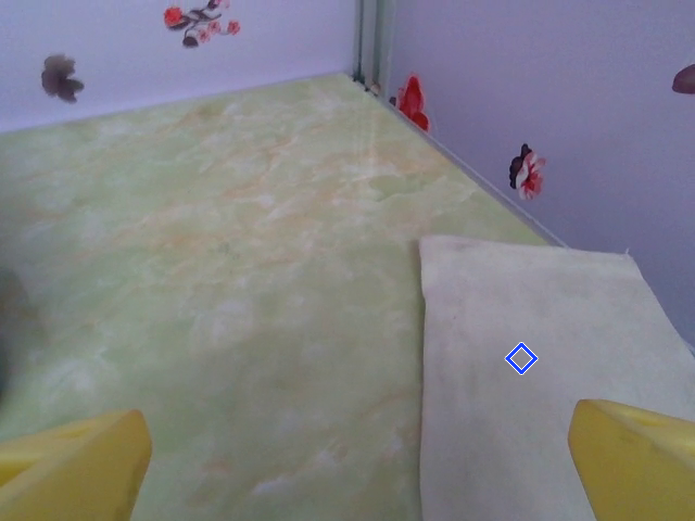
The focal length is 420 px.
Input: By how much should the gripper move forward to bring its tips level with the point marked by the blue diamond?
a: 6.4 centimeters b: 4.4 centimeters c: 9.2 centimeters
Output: c
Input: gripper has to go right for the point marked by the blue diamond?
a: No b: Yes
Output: b
